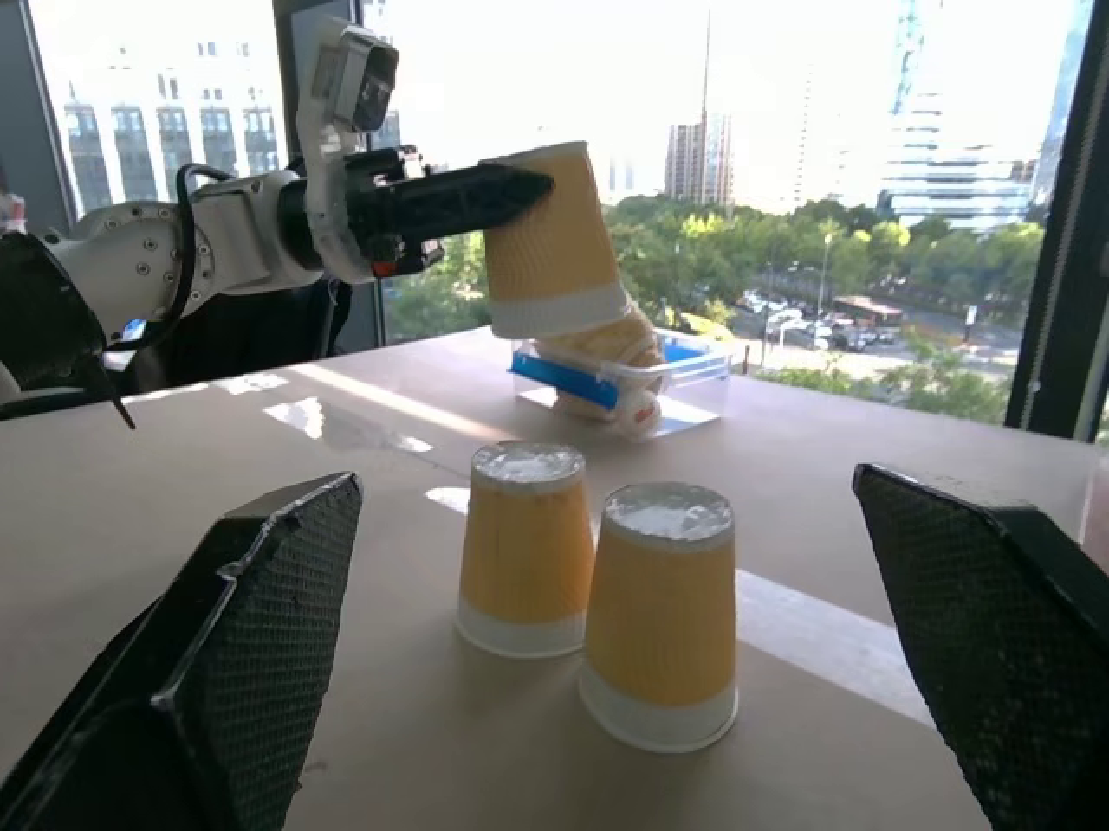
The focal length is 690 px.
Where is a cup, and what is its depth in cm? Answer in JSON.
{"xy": [655, 684], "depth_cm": 26.0}
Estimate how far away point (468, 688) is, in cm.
29.4
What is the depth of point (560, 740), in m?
0.26
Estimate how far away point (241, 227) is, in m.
0.36
